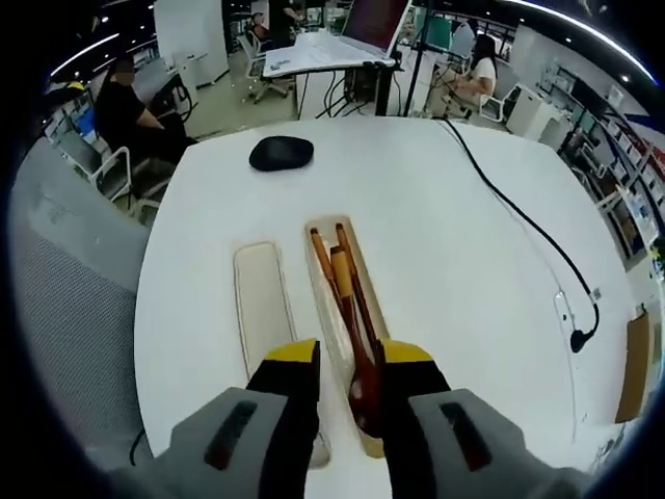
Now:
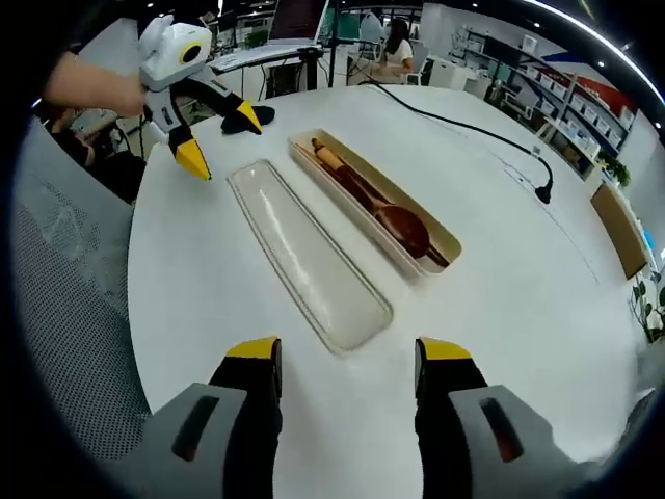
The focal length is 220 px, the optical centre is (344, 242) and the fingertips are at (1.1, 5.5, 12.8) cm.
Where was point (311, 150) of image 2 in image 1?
[327, 247]
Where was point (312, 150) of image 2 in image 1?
[328, 248]
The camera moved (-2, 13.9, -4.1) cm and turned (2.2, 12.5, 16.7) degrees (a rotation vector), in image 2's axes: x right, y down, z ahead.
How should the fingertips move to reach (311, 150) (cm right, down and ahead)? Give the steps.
Match in image 1: (327, 247)
Lens distortion: small
Without the rotation = (327, 247) rotated by (-2.2, -12.5, -16.7) degrees = (281, 268)
Shift in y = 268 − 150 = 118 px
Pixels from centre = 268 − 242 = 26 px
Depth = (focal length × move down − pixels from centre × move ahead) / shift = (220 × 13.9 − 26 × (-4.1)) / 118 = (3058 − (-106.6)) / 118 = 3164.6 / 118 = 26.8 cm
Right of the camera ≈ -4.4 cm
Down from the camera ≈ -12.1 cm
Offset = (right, down, depth) − fingertips = (-4.4, -12.1, 26.8) − (1.1, 5.5, 12.8) = (-5.5, -17.6, 14.0) cm
Between the fingers? no
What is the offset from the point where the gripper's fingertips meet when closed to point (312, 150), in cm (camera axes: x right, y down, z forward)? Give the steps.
Match in image 1: (328, 248)
Lens distortion: small
Without the rotation = (328, 248) rotated by (-2.2, -12.5, -16.7) degrees = (283, 268)
Shift in y = 268 − 150 = 118 px
Pixels from centre = 268 − 242 = 26 px
Depth = (focal length × move down − pixels from centre × move ahead) / shift = (220 × 13.9 − 26 × (-4.1)) / 118 = (3058 − (-106.6)) / 118 = 3164.6 / 118 = 26.8 cm
Right of the camera ≈ -4.3 cm
Down from the camera ≈ -12.1 cm
Offset = (right, down, depth) − fingertips = (-4.3, -12.1, 26.8) − (1.1, 5.5, 12.8) = (-5.4, -17.6, 14.0) cm
Between the fingers? no
